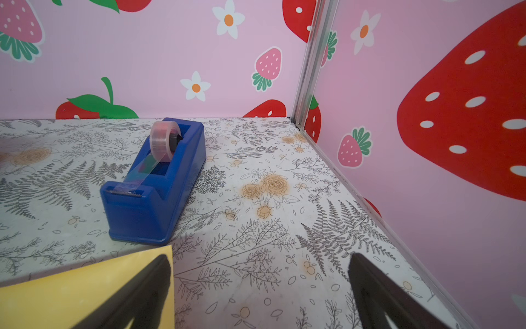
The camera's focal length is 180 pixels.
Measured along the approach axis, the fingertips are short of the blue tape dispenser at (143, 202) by 7.2 centimetres.
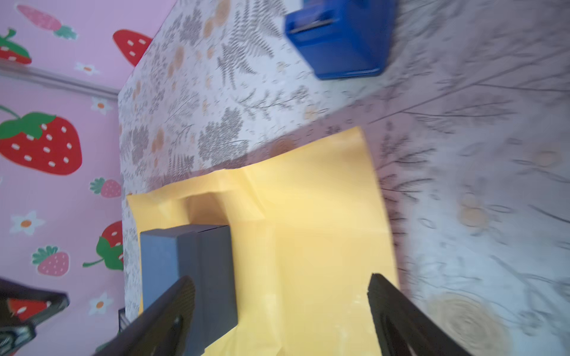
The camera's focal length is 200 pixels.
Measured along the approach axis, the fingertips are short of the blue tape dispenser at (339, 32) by 8.1 centimetres.
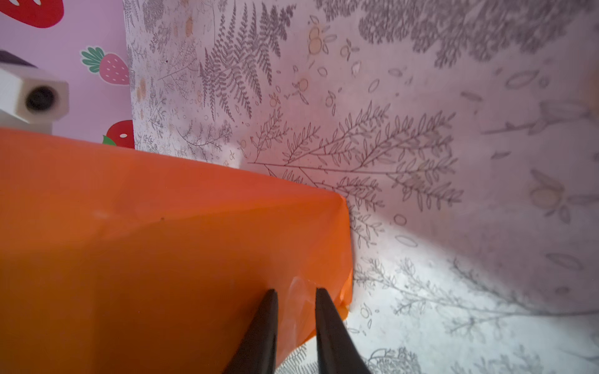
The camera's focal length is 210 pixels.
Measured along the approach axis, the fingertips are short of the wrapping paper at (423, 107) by 5.0 centimetres.
